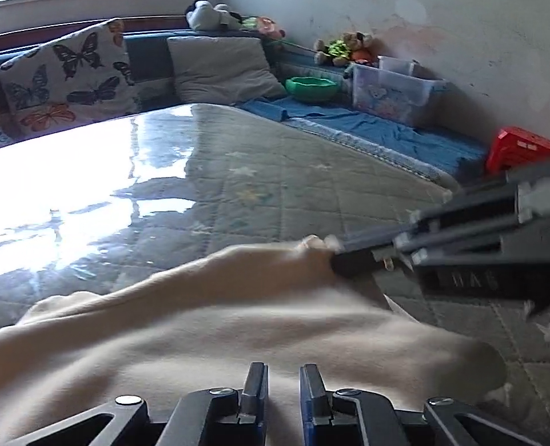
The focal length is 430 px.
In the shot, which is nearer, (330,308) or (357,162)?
(330,308)

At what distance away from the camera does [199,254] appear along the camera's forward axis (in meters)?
0.291

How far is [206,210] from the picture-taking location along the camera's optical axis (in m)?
0.355

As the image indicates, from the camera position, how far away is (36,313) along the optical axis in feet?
0.647

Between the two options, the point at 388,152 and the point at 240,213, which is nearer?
the point at 240,213

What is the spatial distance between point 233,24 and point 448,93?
1.251 metres

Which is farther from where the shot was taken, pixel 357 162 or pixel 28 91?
pixel 28 91

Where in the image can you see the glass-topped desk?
[142, 188]

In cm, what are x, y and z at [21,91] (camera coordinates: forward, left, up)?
(146.3, 102.9, 56.5)

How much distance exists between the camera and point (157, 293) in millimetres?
210

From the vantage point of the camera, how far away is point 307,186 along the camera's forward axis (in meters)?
0.421

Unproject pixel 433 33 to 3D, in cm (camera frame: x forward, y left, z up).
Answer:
(192.9, -79.8, 99.4)

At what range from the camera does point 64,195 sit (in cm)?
36.6

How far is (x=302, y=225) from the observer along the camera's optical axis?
0.348m

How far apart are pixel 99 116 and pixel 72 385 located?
1765 mm

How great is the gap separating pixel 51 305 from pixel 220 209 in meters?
0.181

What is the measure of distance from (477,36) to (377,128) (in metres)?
0.727

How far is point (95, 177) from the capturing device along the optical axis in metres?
0.406
